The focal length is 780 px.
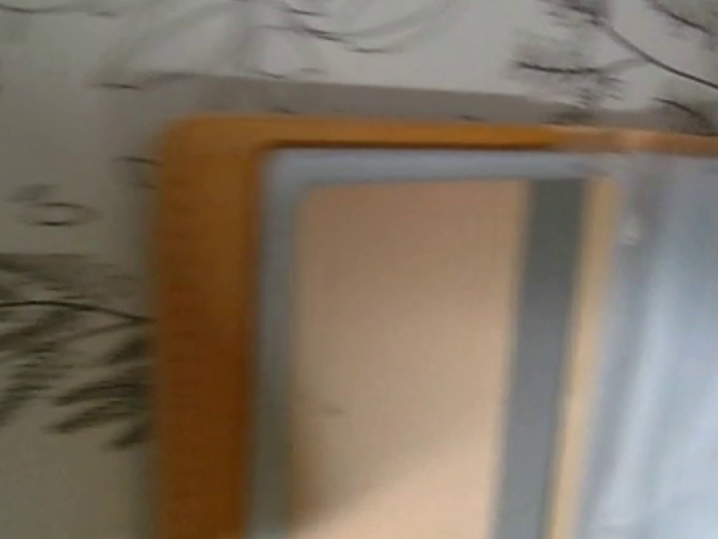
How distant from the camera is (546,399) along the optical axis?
4.73 inches

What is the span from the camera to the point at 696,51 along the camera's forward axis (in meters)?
0.13

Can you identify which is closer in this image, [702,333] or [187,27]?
[187,27]

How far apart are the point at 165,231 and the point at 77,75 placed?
0.02 meters

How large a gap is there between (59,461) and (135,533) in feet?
0.05

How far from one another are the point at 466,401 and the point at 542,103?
0.152 ft

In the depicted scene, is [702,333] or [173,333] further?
[702,333]

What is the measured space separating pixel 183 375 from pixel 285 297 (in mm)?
15

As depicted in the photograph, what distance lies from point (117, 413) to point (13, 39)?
43 millimetres

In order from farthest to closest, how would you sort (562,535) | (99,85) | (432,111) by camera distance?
(562,535), (432,111), (99,85)

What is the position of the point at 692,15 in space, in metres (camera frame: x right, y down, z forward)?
(0.057, -0.043, 0.131)

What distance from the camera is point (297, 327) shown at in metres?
0.10

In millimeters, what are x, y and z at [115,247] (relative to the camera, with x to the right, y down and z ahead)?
(-27, -2, 89)

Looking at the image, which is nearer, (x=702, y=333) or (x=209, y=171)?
(x=209, y=171)

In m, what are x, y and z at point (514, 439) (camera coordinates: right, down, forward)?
(0.024, 0.026, 0.118)

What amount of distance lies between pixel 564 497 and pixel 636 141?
61 millimetres

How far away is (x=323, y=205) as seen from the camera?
95 millimetres

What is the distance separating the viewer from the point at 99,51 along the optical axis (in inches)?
3.30

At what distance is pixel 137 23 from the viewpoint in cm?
8.5

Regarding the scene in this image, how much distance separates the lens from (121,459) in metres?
0.10

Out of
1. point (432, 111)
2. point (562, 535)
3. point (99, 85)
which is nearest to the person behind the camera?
point (99, 85)

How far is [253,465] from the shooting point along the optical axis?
0.10 m

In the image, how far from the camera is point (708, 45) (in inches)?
5.34
